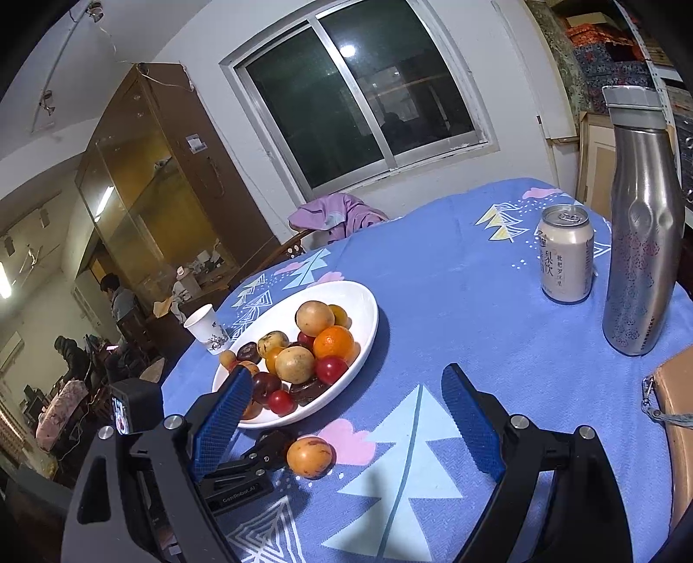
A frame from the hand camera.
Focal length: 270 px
Along the camera's viewing axis, the spot at (248, 105) is 1189 millimetres out.
The z-distance from the camera to the spot at (500, 280) is 295 millimetres.
Checking the spot at (147, 387) against the spot at (189, 156), the one with less depth is the spot at (147, 387).
Relative to the camera, the spot at (225, 336) sits at a depth of 491 millimetres.
The depth of the spot at (522, 191) is 425 millimetres.
Along the camera's viewing axis, the spot at (516, 170) is 1067 millimetres out.
